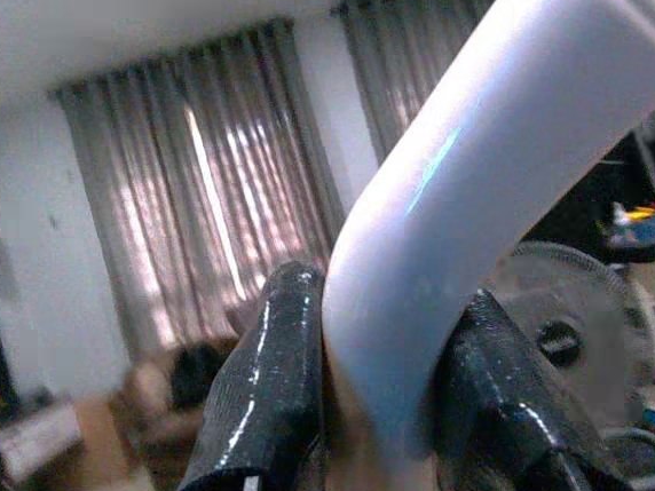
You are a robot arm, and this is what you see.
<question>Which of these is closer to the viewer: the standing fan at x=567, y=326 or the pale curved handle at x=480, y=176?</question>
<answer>pale curved handle</answer>
